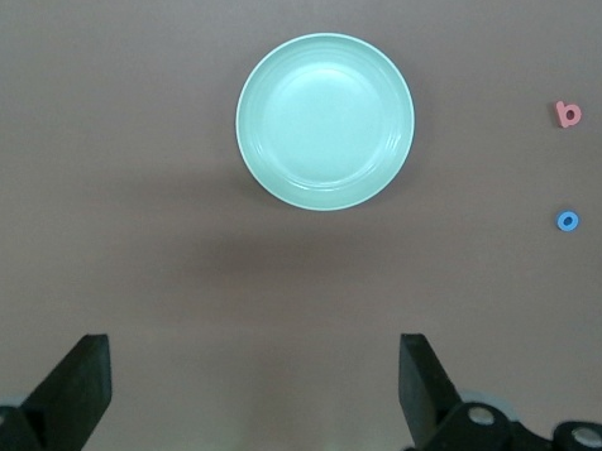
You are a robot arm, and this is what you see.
What depth would a depth sensor at the camera report for the green plate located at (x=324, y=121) (m)? Digits only.
Answer: 0.563
need to line up on the green plate, how much each way
(in m)
Answer: right: 0.052, then up: 0.070
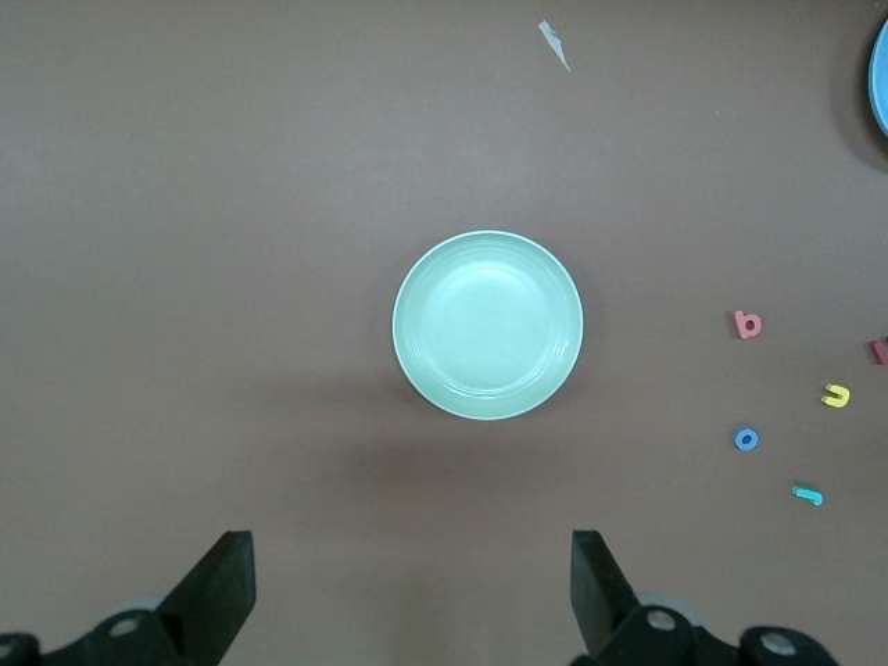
What depth would a depth sensor at the camera report for the green plate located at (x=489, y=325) (m)? Digits only.
Answer: 0.577
need to line up on the green plate, how much each way
(in m)
Answer: right: 0.053, then up: 0.041
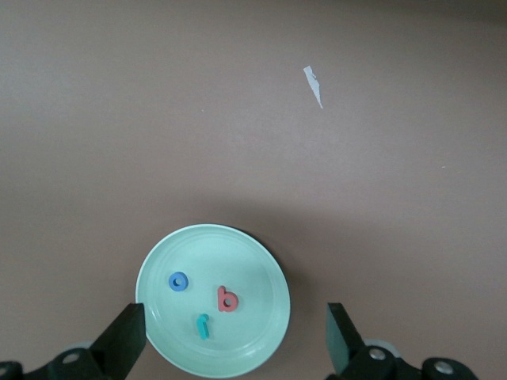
What depth would a depth sensor at the camera report for the white scrap located at (x=314, y=84) (m)? Digits only.
Answer: 0.371
need to line up on the white scrap located at (x=314, y=84), how much each way
(in m)
Answer: right: 0.080, then up: 0.176
